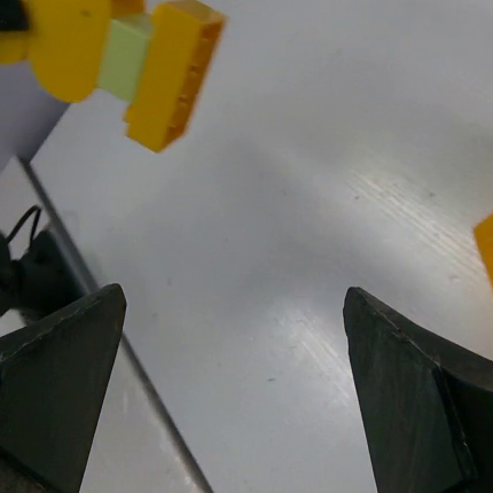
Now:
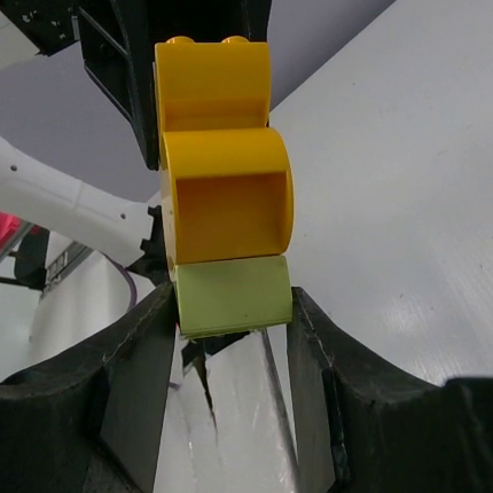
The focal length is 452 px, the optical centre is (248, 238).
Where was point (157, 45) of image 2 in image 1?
moved
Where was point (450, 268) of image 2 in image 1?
[259, 201]
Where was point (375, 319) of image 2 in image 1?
[209, 268]
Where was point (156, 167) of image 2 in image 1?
moved
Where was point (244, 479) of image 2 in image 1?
[131, 468]
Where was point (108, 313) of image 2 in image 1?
out of view
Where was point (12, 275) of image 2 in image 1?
out of view
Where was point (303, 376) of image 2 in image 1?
on the gripper
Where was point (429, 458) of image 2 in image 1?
on the gripper
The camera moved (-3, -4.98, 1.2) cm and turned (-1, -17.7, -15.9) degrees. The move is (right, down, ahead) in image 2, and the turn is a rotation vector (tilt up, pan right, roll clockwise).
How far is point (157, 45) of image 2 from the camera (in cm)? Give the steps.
In image 1: it moved, so can't triangulate
Depth: about 11.9 cm
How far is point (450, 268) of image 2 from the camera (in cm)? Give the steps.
In image 1: (259, 201)
Lens distortion: small
Corrected for the turn = (259, 201) rotated by (1, 17.7, 15.9) degrees = (415, 216)
Disparity in y = 216 - 268 = -52 px
Pixels from centre = 216 - 238 = -22 px
Depth = (focal length * move down - pixels from centre * move ahead) / disparity = (452 * (-4.98) - (-22) * 1.2) / (-52) = (-2250.96 - (-26.4)) / (-52) = -2224.56 / (-52) = 42.8 cm
